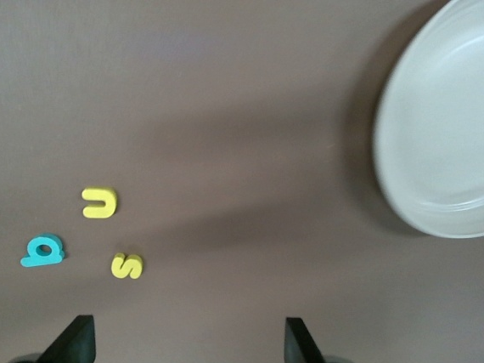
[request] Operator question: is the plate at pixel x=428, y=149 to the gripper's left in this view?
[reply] No.
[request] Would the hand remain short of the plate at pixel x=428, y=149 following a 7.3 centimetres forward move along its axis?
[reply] Yes.
